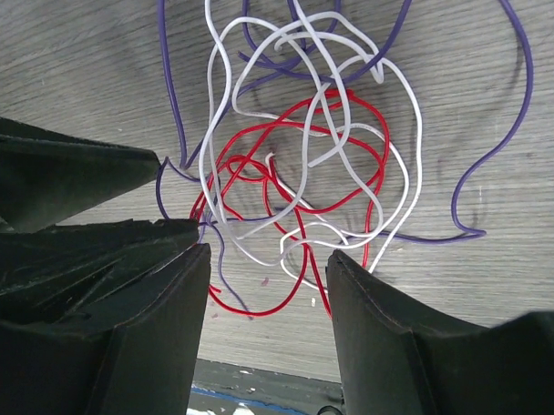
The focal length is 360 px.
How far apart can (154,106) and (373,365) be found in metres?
0.168

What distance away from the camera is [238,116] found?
0.584 feet

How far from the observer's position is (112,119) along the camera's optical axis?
0.675ft

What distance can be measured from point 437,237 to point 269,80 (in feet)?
0.371

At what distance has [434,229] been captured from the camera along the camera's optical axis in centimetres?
17.8

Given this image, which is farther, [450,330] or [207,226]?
[207,226]

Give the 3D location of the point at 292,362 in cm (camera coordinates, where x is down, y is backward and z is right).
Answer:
(12.8, -29.2, 1.2)

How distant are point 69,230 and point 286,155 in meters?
0.105

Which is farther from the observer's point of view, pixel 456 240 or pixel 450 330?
pixel 456 240

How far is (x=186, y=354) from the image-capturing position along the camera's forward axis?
10.8cm

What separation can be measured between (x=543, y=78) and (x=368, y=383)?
0.124 m

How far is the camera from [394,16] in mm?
132

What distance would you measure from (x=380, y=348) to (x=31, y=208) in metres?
0.142

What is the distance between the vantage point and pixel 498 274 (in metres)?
0.180

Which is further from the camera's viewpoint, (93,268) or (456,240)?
(456,240)

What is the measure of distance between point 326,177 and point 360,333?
10.2cm

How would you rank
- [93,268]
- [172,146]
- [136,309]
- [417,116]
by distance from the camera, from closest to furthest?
[136,309], [93,268], [417,116], [172,146]

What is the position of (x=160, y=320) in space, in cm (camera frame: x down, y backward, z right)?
(2.7, -8.4, -2.8)

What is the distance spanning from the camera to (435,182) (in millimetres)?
164

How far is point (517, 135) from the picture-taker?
142 mm

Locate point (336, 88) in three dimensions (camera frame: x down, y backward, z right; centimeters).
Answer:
(-5.1, -15.3, 2.6)

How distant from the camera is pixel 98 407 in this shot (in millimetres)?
61

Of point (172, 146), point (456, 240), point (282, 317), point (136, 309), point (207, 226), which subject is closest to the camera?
point (136, 309)
